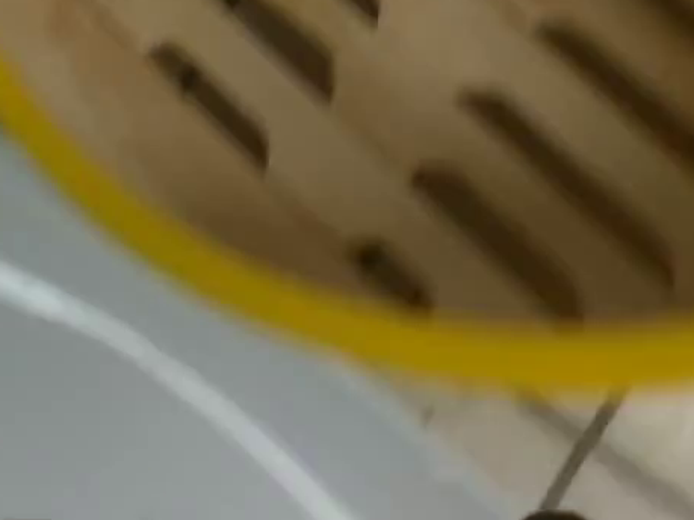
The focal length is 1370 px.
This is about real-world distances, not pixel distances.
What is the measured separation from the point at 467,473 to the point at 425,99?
60 millimetres

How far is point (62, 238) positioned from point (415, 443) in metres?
0.075

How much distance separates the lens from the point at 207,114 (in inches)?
8.88

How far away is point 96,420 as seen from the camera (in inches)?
9.90

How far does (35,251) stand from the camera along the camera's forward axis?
252 millimetres

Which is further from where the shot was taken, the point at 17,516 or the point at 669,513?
the point at 17,516

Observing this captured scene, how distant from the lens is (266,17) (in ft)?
0.768

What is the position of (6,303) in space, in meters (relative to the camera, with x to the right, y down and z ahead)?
(-0.065, 0.008, 0.258)

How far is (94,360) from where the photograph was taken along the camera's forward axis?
25.2 centimetres

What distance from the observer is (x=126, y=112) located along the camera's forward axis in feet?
0.713

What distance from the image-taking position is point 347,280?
0.214 metres

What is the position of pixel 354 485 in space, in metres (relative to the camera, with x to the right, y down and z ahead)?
(0.001, 0.038, 0.234)

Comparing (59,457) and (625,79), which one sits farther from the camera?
(59,457)

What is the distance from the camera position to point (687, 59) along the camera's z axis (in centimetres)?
21.1

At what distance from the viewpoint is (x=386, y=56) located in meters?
0.218

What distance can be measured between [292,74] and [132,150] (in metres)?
0.030

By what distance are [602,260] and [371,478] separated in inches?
2.14

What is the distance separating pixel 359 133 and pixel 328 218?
0.014 metres

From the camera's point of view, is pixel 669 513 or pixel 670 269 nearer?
pixel 670 269

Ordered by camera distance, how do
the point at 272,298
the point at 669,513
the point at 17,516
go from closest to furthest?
the point at 272,298, the point at 669,513, the point at 17,516

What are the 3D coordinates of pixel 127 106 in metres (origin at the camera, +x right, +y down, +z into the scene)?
(-0.035, -0.025, 0.218)

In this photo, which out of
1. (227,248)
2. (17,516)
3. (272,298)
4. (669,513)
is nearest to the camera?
(272,298)
